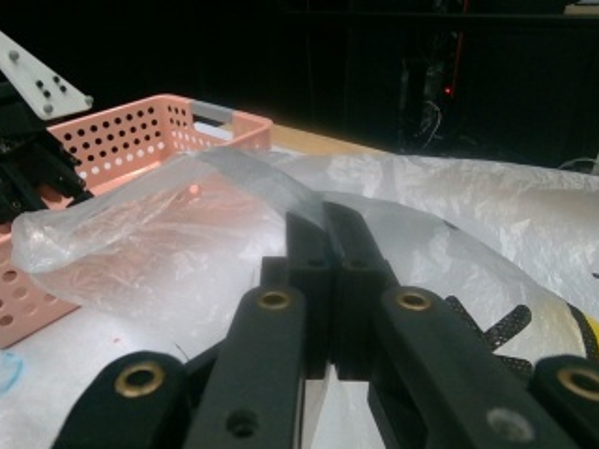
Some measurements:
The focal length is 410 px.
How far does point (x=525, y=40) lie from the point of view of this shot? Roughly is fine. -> 153 cm.
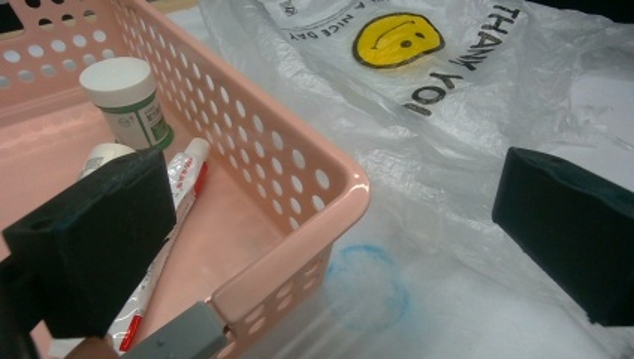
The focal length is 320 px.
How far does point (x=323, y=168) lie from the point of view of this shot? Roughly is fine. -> 13 cm.
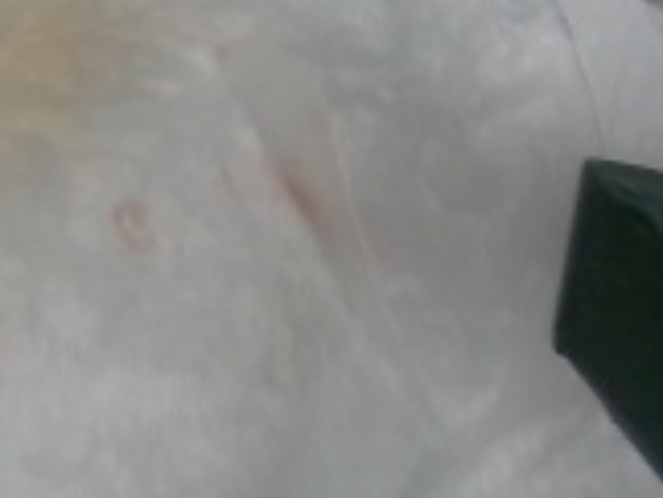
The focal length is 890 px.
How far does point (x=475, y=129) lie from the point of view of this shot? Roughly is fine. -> 24 cm.
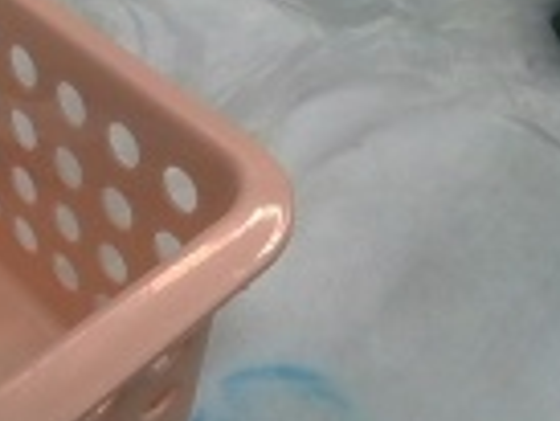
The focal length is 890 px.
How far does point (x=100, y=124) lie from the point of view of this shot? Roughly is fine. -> 16 cm.
